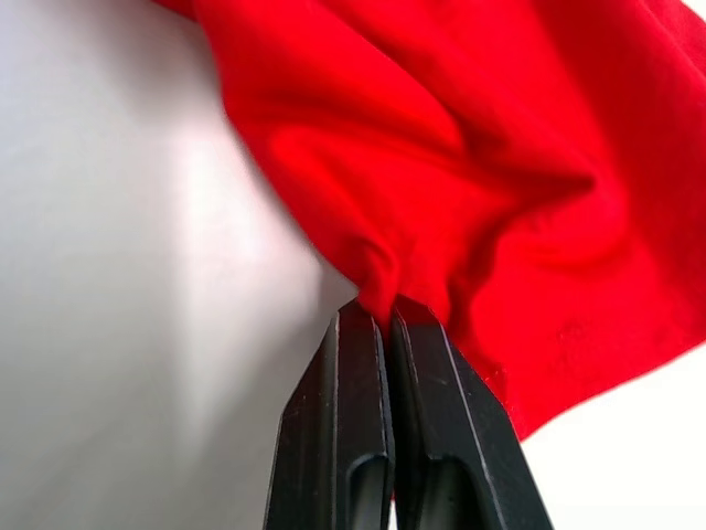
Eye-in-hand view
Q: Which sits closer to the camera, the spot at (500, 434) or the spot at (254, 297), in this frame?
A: the spot at (500, 434)
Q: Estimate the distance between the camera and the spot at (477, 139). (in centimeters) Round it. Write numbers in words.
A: eleven centimetres
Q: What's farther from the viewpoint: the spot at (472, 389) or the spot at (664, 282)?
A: the spot at (664, 282)
